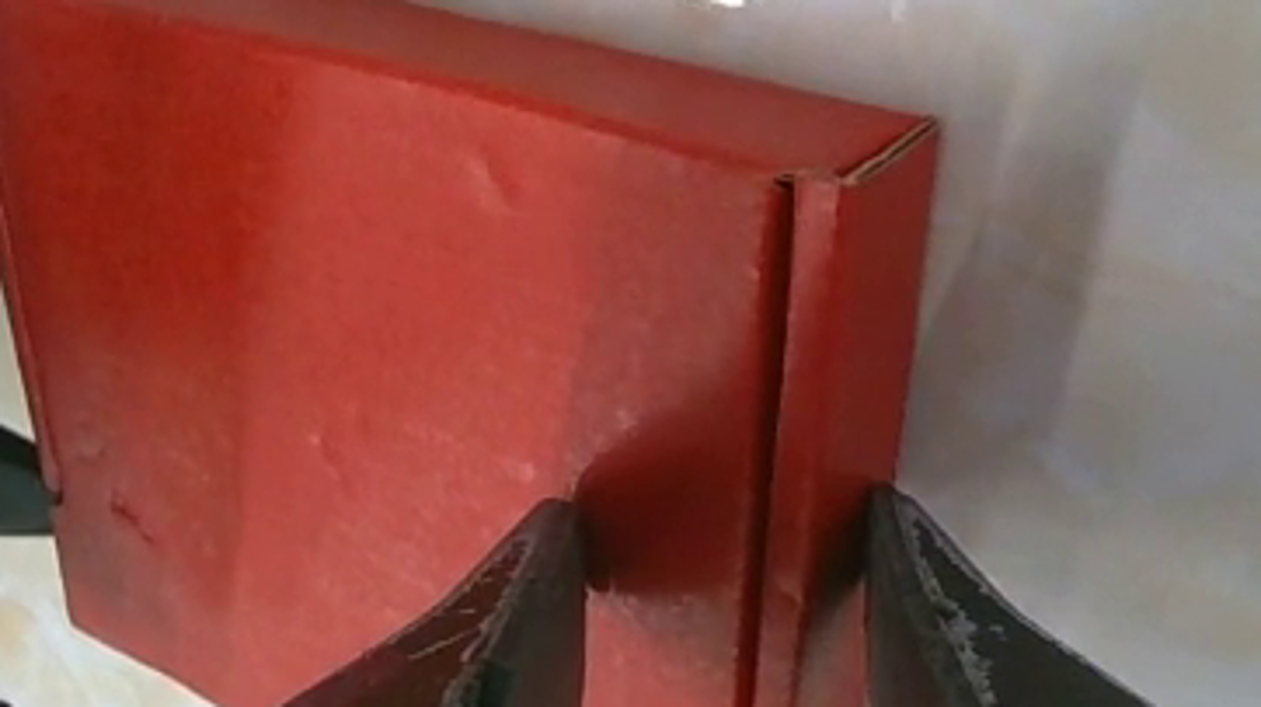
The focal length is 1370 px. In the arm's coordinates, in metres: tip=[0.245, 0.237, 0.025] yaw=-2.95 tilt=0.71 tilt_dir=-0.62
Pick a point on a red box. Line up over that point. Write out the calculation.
Red box: at (367, 273)
Where the gripper would land: (732, 524)
Offset right in the picture ≈ -0.041 m
Offset up in the picture ≈ 0.025 m
Picture right, in the arm's axes = (cos(yaw), sin(yaw)) = (cos(-2.95), sin(-2.95)) = (-0.982, -0.190)
Picture up, in the arm's axes = (-sin(yaw), cos(yaw)) = (0.190, -0.982)
Move = offset right × picture right + offset up × picture up = -0.041 × (-0.982, -0.190) + 0.025 × (0.190, -0.982) = (0.045, -0.017) m
Goal = tip + move = (0.245, 0.237) + (0.045, -0.017) = (0.290, 0.220) m
Length of the move = √(0.045² + (-0.017)²) = 0.048 m
Lined up already (within 0.02 m)? 0.048 ≥ 0.02, so no
